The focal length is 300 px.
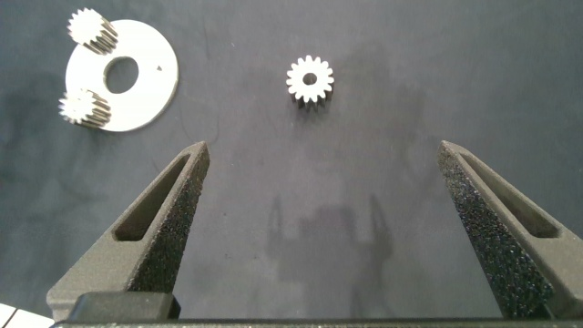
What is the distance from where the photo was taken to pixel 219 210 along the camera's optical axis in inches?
13.11

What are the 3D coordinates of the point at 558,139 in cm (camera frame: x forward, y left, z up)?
(30.7, -27.5, 2.6)

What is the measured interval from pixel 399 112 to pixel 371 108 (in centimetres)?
3.1

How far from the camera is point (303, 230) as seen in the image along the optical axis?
0.321 metres

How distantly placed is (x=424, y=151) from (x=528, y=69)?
145mm

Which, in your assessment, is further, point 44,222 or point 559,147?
point 44,222

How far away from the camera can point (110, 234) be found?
79 millimetres

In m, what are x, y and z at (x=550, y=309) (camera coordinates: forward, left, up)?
(0.068, -0.059, -0.033)

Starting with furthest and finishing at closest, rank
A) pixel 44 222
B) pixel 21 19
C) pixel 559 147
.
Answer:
pixel 21 19 → pixel 44 222 → pixel 559 147

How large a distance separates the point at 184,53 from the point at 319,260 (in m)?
0.292

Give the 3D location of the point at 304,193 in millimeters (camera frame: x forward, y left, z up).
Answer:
(326, -10, -32)

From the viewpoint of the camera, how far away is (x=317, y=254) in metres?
0.317

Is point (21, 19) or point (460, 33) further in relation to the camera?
point (21, 19)

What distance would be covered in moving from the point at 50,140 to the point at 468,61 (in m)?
0.506

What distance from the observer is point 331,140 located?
330 mm

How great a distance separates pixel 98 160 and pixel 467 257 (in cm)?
43.0

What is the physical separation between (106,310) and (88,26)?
1.292ft

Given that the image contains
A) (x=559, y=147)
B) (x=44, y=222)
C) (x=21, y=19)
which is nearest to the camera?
(x=559, y=147)

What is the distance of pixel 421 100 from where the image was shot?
0.326 metres

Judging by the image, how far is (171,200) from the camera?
9.1 cm

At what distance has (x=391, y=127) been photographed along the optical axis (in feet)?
1.069

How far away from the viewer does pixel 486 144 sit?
314 millimetres

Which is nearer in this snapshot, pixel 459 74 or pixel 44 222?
pixel 459 74
